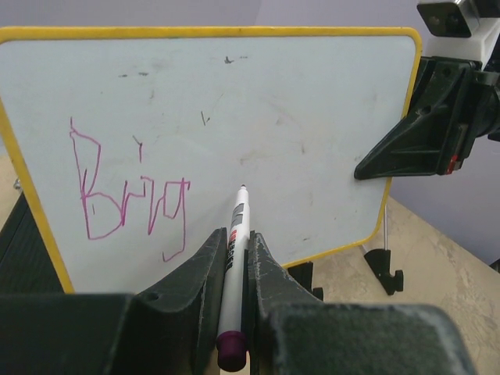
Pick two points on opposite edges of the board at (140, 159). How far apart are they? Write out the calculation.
Real size ≈ 25.3 cm
Endpoints: (12, 159), (360, 159)
Size in the image = 360 - 12 = 348 px
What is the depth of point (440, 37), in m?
0.28
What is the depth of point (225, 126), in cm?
21.0
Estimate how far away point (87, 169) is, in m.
0.19
